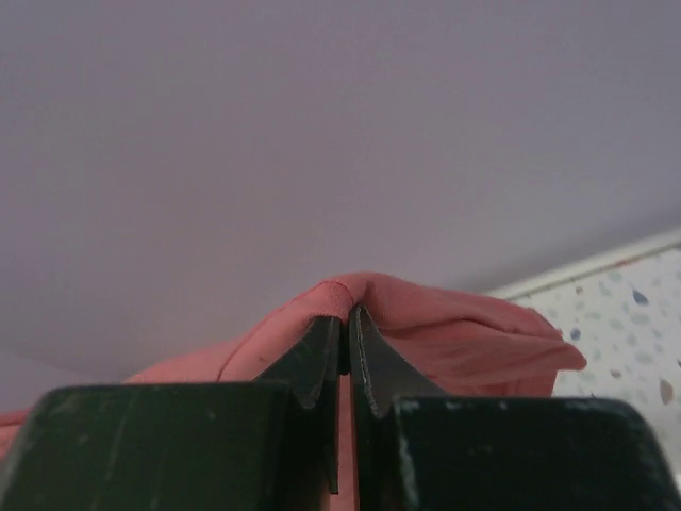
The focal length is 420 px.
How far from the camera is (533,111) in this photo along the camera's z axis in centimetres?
37.8

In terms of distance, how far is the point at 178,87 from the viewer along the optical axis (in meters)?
0.34

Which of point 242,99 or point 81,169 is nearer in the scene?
point 242,99

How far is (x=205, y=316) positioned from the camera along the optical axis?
2.152 ft

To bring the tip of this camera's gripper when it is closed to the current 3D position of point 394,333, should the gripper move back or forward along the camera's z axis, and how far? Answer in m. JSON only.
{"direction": "forward", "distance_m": 0.022}

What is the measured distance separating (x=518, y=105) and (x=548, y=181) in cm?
11.9

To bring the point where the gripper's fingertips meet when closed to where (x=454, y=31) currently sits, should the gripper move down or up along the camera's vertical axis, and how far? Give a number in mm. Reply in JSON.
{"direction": "up", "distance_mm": 192}

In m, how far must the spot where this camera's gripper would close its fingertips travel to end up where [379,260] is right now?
0.41

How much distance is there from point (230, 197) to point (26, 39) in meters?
0.20

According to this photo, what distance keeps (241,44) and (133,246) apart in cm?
29.4

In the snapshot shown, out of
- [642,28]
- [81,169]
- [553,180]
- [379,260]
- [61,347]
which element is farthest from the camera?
[61,347]

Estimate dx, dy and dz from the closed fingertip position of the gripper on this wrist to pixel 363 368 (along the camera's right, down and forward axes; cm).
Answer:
(0.4, 0.4, -6.3)

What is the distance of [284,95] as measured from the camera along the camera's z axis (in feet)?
1.14

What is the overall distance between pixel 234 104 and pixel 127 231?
22.1 centimetres

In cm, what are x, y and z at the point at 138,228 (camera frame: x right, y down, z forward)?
(-23.8, -3.8, 47.2)

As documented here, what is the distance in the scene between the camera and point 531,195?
0.47 meters

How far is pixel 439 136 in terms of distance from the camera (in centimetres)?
39.4

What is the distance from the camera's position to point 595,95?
1.209ft

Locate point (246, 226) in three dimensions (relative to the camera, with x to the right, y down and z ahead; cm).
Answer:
(-11.8, -4.1, 48.0)

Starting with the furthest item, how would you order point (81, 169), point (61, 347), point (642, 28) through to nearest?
point (61, 347), point (81, 169), point (642, 28)

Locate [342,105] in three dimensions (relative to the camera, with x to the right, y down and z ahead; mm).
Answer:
(-6, -134, 359)

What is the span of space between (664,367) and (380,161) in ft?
1.32

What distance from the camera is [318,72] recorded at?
0.34 metres

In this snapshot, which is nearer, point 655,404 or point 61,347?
point 655,404

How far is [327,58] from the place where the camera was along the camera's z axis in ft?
1.07

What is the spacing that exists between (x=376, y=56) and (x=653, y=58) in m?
0.23

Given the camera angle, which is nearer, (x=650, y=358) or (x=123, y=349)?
(x=650, y=358)
